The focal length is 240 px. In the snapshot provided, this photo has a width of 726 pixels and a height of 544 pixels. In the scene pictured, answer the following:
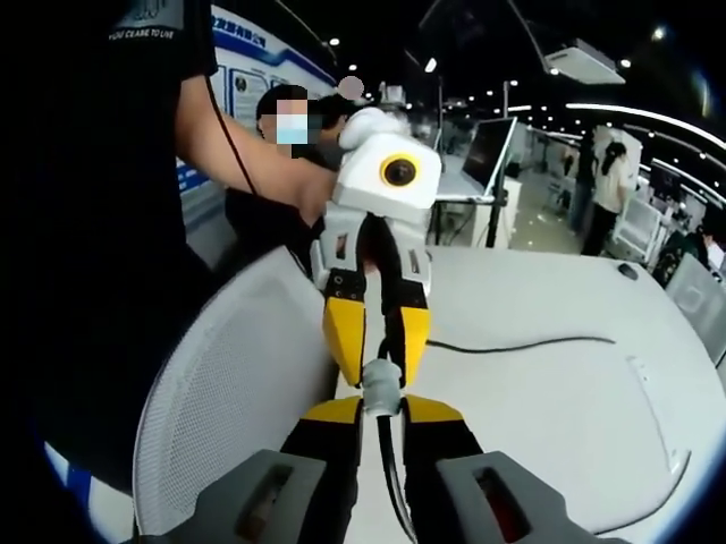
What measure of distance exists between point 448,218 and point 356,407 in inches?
112.19

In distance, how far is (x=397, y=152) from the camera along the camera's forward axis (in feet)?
0.479

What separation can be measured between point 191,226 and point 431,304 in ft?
5.165

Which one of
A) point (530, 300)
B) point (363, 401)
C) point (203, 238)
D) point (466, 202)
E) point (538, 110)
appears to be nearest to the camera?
point (363, 401)

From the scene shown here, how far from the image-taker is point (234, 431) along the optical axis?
19.6 cm

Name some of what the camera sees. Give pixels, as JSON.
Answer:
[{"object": "cable", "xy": [391, 469]}]

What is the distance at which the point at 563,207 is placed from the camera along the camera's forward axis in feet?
10.551

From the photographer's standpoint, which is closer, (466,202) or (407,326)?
(407,326)

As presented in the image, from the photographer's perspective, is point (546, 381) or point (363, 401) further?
point (546, 381)

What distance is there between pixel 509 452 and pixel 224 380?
35.4cm

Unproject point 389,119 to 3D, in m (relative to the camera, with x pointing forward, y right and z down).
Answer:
(0.158, 0.012, -0.128)

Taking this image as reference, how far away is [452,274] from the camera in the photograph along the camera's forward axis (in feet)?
1.767

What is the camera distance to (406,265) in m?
0.166

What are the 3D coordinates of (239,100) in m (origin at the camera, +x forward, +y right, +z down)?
(1.216, -1.019, -1.384)

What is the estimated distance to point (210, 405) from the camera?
0.615 ft

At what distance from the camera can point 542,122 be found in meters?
3.339

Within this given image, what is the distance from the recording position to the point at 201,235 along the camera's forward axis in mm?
1285

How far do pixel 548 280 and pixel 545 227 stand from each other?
131.68 inches
